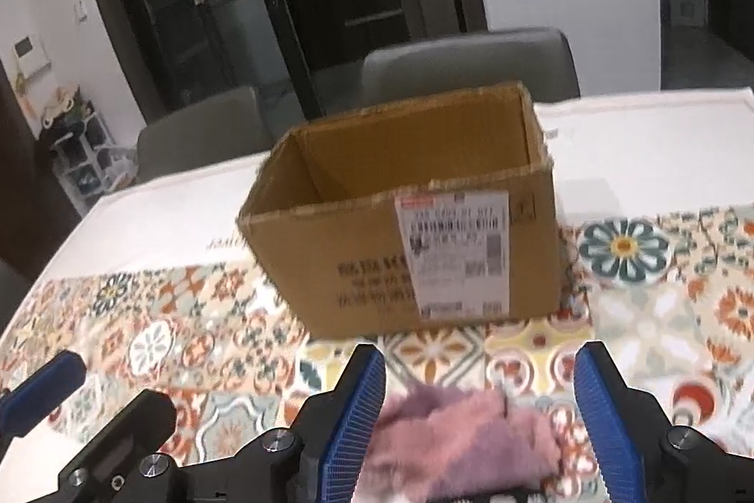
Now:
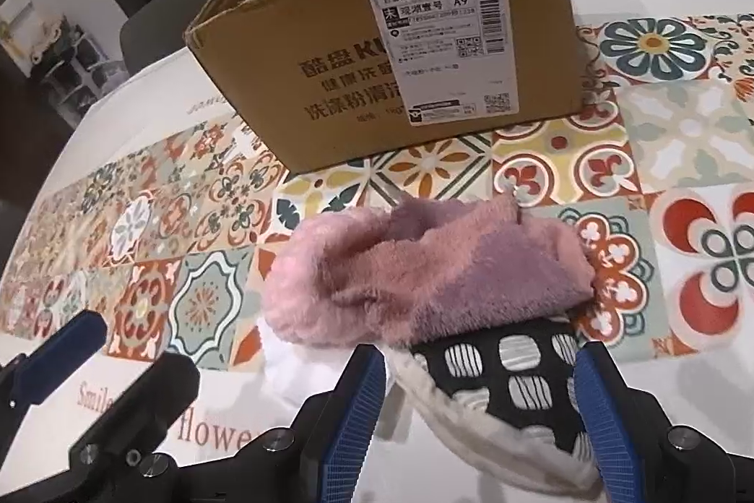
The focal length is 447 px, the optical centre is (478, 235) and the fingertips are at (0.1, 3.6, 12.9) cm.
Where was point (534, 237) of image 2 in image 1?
[517, 427]
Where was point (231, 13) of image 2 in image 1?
[283, 218]
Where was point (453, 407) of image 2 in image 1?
out of view
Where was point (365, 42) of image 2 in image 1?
[392, 257]
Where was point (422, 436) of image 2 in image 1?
out of view
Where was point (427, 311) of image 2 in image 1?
[440, 481]
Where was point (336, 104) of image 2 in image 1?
[361, 297]
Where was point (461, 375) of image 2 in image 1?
out of view
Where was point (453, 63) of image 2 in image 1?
[460, 279]
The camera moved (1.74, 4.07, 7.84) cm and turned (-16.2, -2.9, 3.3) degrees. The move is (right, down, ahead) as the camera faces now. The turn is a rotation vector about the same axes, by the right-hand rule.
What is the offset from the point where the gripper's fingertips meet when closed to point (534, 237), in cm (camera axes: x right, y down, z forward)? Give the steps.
Same point in image 1: (517, 427)
Lens distortion: too large to triangulate
Depth by eye ≈ 20.0 cm
Right of the camera = (x - centre x) · depth / focal length = (534 - 478) · 20.0 / 447 = 2.5 cm
Down from the camera = (y - centre y) · depth / focal length = (237 - 235) · 20.0 / 447 = 0.1 cm
Offset = (right, down, depth) - fingertips = (2.5, 0.1, 20.0) - (0.1, 3.6, 12.9) = (2.4, -3.5, 7.1) cm
Between the fingers? no
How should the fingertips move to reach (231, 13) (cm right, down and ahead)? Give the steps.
Same point in image 1: (283, 218)
Lens distortion: too large to triangulate
Depth by eye ≈ 20.2 cm
Right of the camera ≈ -14.0 cm
Down from the camera ≈ -12.6 cm
Offset = (right, down, depth) - fingertips = (-14.0, -12.6, 20.2) - (0.1, 3.6, 12.9) = (-14.1, -16.2, 7.3) cm
Between the fingers? no
